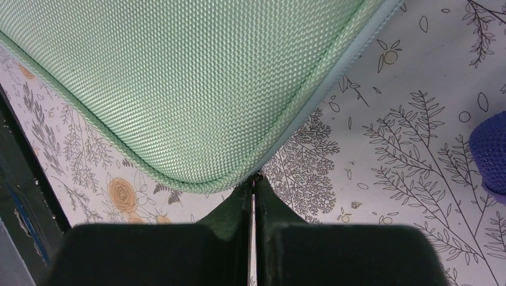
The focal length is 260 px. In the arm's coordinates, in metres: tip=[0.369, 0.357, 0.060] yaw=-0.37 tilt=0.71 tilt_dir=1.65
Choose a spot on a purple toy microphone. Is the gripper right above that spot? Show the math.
Purple toy microphone: at (487, 139)
Going straight down, the gripper lands at: (279, 153)
Gap right in the image ≈ 0.113 m
Gap up in the image ≈ 0.026 m
Image right, in the arm's axes = (cos(yaw), sin(yaw)) = (cos(-0.37), sin(-0.37)) = (0.932, -0.362)
Image up, in the arm's axes = (-sin(yaw), cos(yaw)) = (0.362, 0.932)
Move = gap right · image right + gap up · image up = 0.113 · (0.932, -0.362) + 0.026 · (0.362, 0.932) = (0.115, -0.017) m
New position = tip + move = (0.369, 0.357) + (0.115, -0.017) = (0.484, 0.340) m
Length of the move = √(0.115² + (-0.017)²) = 0.116 m
Lined up (within 0.02 m)? 0.116 ≥ 0.02, so no
